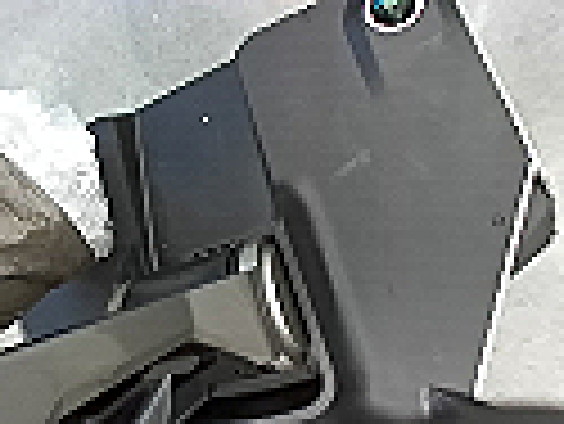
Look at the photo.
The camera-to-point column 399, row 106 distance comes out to 0.403m.
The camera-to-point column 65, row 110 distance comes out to 0.434m.
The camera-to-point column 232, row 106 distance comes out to 0.489m.
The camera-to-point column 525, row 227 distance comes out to 0.370m.
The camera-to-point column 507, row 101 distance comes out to 0.377m.
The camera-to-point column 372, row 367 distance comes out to 0.380m.
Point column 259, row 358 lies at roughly 0.325m from the camera.
